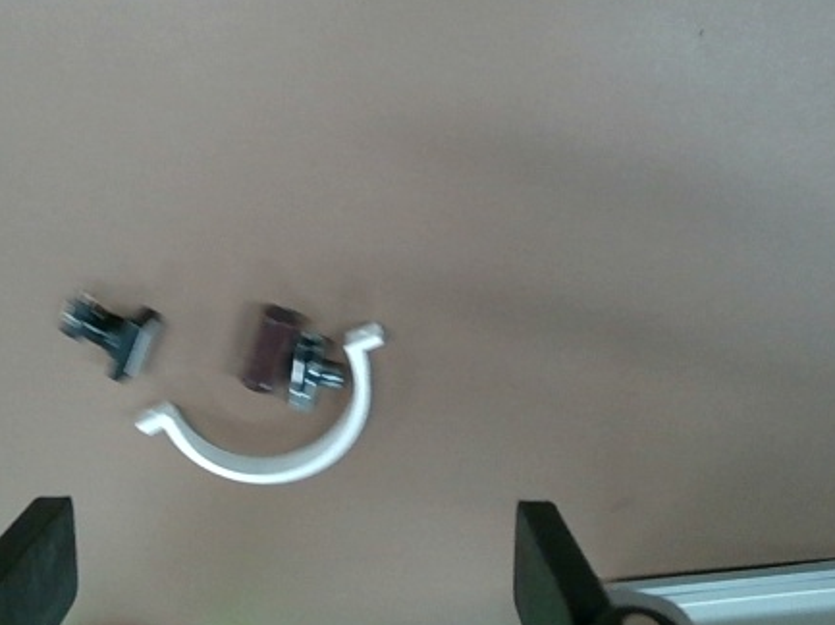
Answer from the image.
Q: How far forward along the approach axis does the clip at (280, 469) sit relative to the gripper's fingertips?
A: around 0.417 meters
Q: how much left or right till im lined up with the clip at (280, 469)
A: 0.039 meters left
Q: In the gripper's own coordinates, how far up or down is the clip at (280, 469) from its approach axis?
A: 0.142 meters down
